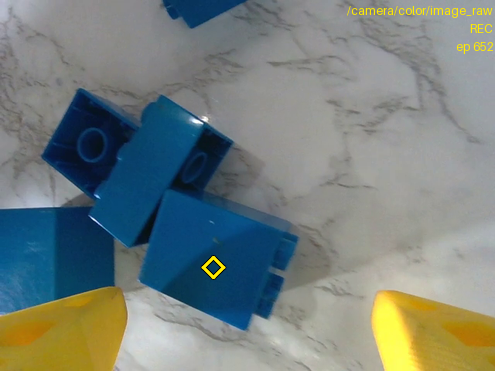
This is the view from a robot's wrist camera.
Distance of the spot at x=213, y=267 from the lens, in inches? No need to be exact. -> 4in
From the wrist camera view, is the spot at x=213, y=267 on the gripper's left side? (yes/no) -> Yes
